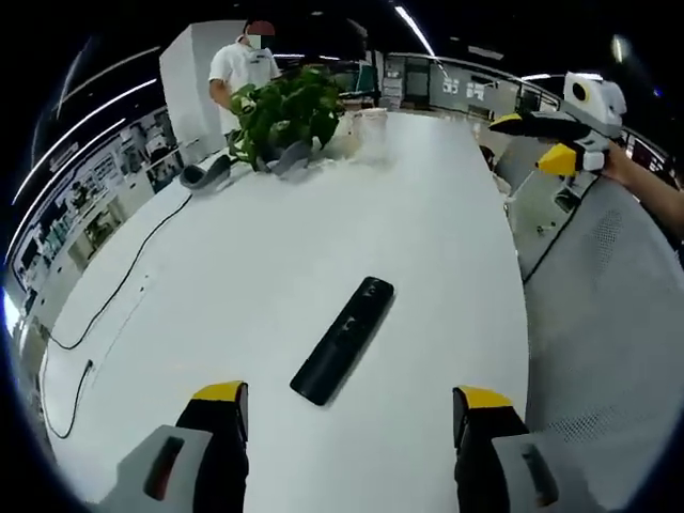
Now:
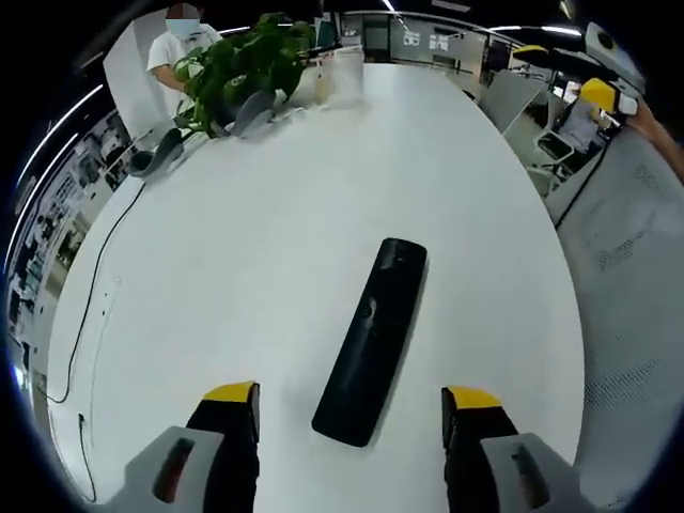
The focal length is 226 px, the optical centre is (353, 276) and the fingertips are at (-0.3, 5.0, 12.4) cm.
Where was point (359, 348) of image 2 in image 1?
[335, 341]
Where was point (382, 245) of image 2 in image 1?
[363, 281]
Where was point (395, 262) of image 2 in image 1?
[370, 293]
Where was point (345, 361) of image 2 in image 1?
[323, 348]
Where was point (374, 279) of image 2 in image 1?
[353, 301]
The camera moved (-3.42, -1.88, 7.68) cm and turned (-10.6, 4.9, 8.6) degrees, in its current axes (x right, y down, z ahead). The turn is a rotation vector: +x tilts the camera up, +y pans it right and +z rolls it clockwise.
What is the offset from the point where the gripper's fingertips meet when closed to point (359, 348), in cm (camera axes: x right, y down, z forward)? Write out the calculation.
In image 1: (335, 341)
Lens distortion: small
With the camera's turn undone = (335, 341) rotated by (10.6, -4.9, -8.6) degrees = (323, 301)
Shift in y = 301 - 348 = -47 px
Pixels from centre = 301 - 276 = 25 px
Depth = (focal length * move down - pixels from centre * move ahead) / shift = (226 * (-1.88) - 25 * 7.68) / (-47) = (-424.88 - 192) / (-47) = -616.88 / (-47) = 13.1 cm
Right of the camera ≈ 0.3 cm
Down from the camera ≈ 4.4 cm
Offset = (right, down, depth) - fingertips = (0.3, 4.4, 13.1) - (-0.3, 5.0, 12.4) = (0.6, -0.6, 0.7) cm
Between the fingers? maybe
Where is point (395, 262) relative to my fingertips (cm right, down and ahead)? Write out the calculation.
In image 1: (370, 293)
Lens distortion: small
With the camera's turn undone = (370, 293) rotated by (10.6, -4.9, -8.6) degrees = (350, 250)
Shift in x = 350 - 395 = -45 px
Pixels from centre = 350 - 353 = -3 px
Depth = (focal length * move right - pixels from centre * move ahead) / shift = (226 * (-3.42) - (-3) * 7.68) / (-45) = (-772.92 - (-23.04)) / (-45) = -749.88 / (-45) = 16.7 cm
Right of the camera = (x - centre x) * depth / focal length = (395 - 353) * 16.7 / 226 = 3.1 cm
Down from the camera = (y - centre y) * depth / focal length = (262 - 276) * 16.7 / 226 = -1.0 cm
Offset = (right, down, depth) - fingertips = (3.1, -1.0, 16.7) - (-0.3, 5.0, 12.4) = (3.4, -6.0, 4.3) cm
Between the fingers? no
